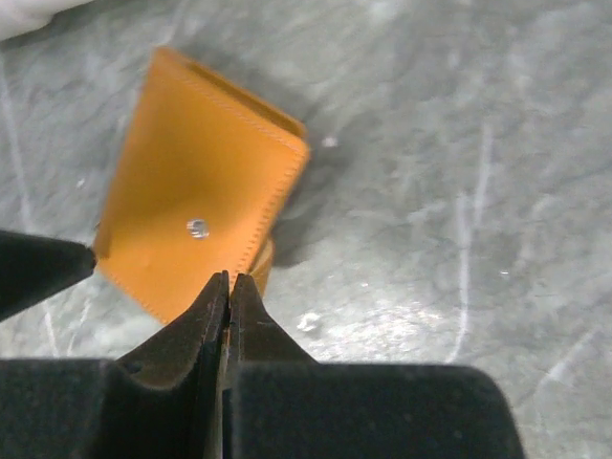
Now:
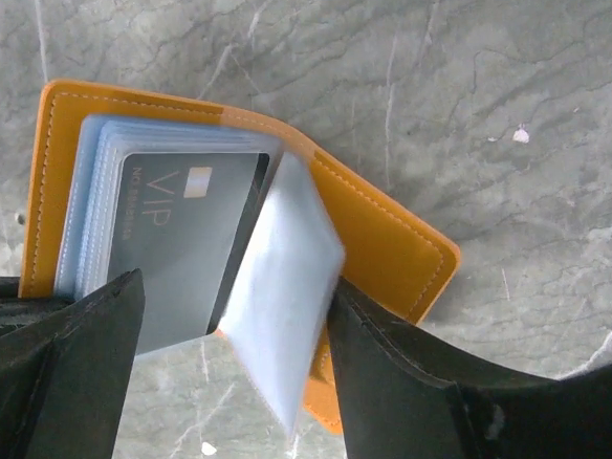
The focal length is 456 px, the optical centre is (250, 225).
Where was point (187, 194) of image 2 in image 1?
moved
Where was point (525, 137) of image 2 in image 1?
[333, 142]
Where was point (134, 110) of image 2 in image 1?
moved
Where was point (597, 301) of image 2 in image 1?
[441, 282]
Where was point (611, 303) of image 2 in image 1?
[453, 282]
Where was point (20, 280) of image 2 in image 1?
moved
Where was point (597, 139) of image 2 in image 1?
[385, 133]
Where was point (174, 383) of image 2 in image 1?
hidden
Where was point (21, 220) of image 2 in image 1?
hidden
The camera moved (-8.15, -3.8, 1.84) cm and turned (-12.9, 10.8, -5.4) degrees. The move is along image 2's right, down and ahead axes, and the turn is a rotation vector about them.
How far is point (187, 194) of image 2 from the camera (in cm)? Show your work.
In image 1: it moved, so can't triangulate
Estimated depth ≈ 14.6 cm
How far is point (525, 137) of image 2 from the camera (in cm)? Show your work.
In image 1: (333, 142)
Lens distortion: small
Without the rotation = (333, 142) rotated by (12.9, -10.8, 5.4) degrees = (261, 37)
Shift in x = 261 - 525 = -264 px
Pixels from centre = 261 - 250 = 11 px
Depth = (focal length · move right - pixels from centre · move ahead) / shift = (456 · (-8.15) - 11 · 1.84) / (-264) = (-3716.4 - 20.24) / (-264) = -3736.64 / (-264) = 14.2 cm
